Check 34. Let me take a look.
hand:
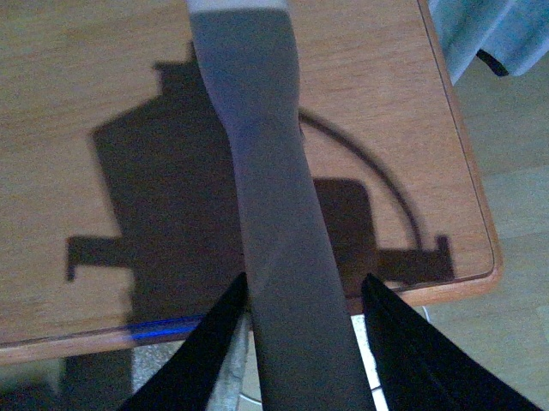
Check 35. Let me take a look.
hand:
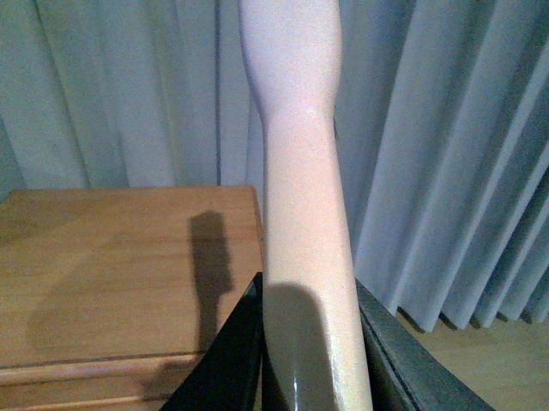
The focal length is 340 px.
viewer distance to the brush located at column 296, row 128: 3.8 in
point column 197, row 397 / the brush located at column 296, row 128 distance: 2.8 in
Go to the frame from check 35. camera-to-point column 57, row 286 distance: 18.3 in
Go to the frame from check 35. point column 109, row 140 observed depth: 26.7 in
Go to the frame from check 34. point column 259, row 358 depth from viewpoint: 3.3 in
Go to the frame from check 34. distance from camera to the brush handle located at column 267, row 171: 4.0 in
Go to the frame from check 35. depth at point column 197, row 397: 2.3 in
